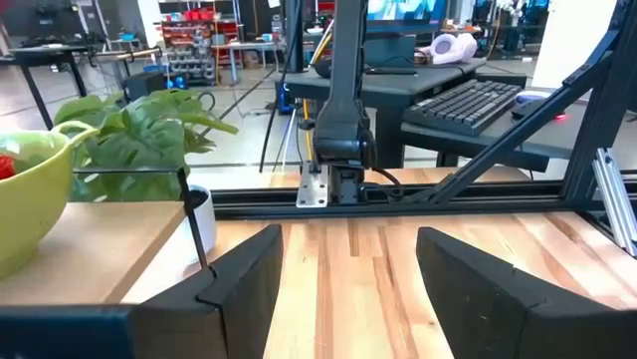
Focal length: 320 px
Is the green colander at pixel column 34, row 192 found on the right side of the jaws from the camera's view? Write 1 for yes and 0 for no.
0
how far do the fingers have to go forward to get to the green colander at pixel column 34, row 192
Approximately 0.074 m.
